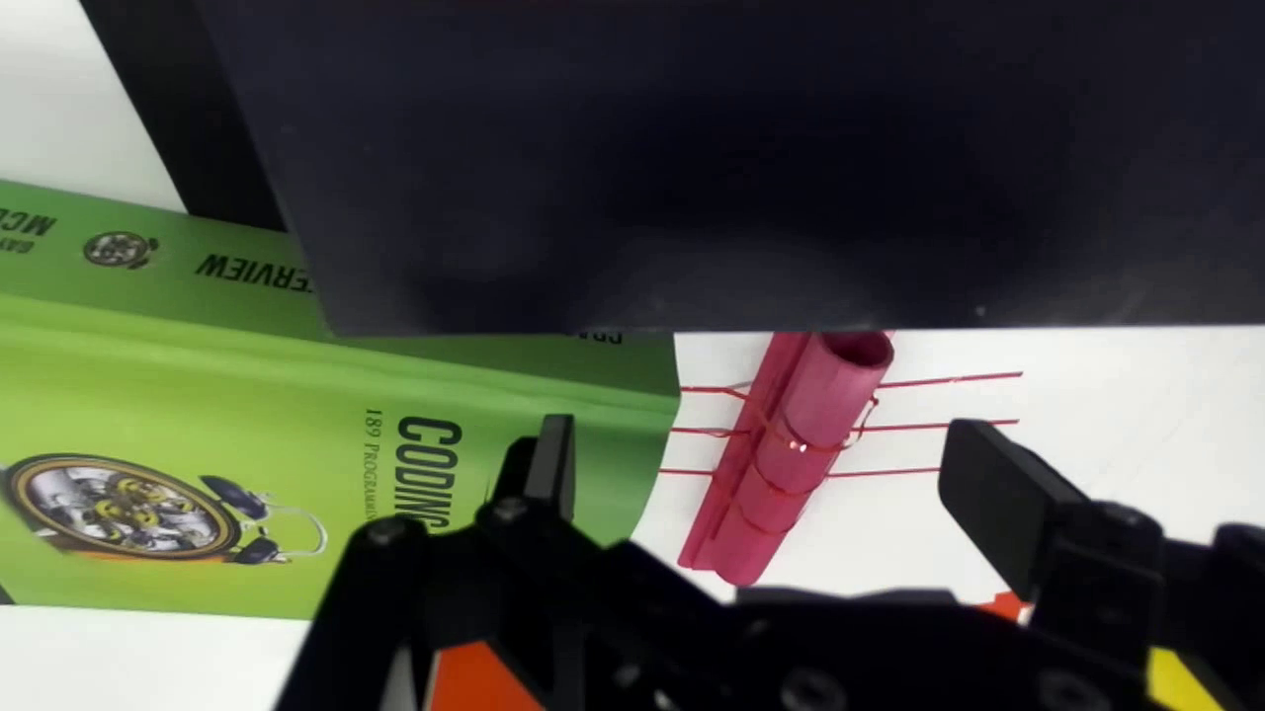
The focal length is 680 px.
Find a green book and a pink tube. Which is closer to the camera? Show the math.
Green book: pixel (198, 394), depth ≈ 18.2 cm
Pink tube: pixel (792, 465), depth ≈ 25.8 cm
Compare the depths: 18.2 < 25.8
Answer: green book
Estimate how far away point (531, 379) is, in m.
0.187
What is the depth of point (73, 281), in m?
0.170
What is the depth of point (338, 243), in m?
0.100
